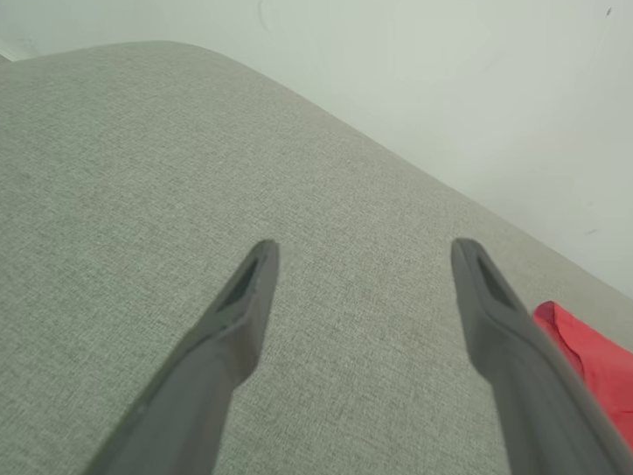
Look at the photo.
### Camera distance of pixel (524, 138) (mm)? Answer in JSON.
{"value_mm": 573}

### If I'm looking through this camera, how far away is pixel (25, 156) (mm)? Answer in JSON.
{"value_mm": 257}

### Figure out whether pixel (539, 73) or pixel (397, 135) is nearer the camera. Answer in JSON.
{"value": "pixel (539, 73)"}

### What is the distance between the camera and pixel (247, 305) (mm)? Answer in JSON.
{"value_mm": 87}

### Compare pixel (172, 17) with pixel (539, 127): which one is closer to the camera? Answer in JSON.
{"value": "pixel (539, 127)"}

